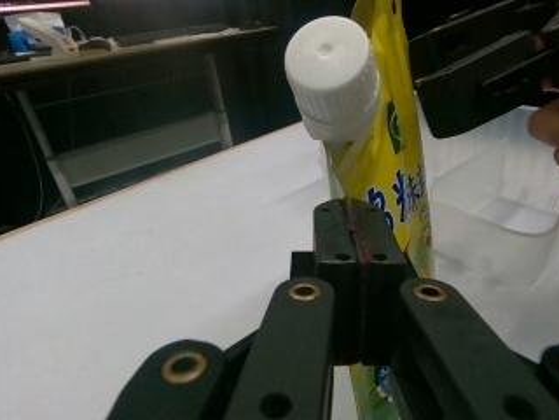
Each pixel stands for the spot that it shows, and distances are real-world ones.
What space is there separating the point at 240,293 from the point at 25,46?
1.308 m

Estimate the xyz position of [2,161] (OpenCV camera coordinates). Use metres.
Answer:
(-1.099, -0.192, 1.588)

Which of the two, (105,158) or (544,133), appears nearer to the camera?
(544,133)

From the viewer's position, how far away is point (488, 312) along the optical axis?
0.828 ft

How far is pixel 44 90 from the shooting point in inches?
57.54

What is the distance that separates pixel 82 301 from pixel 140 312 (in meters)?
0.057

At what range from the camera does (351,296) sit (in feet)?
0.234

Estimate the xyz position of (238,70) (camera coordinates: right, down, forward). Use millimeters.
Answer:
(-190, -656, 1808)

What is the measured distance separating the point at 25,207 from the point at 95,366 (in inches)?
66.99

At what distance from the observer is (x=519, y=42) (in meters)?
0.130

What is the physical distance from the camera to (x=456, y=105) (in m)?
0.132

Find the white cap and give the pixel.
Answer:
(334,67)

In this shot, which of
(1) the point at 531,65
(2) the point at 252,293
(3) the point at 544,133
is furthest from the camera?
(2) the point at 252,293

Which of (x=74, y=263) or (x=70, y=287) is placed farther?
(x=74, y=263)

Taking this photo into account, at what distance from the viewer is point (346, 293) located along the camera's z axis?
7.1cm

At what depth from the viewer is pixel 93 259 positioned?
0.377 metres

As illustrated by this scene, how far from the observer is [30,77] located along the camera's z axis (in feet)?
3.334

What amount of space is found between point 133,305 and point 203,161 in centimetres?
28.6
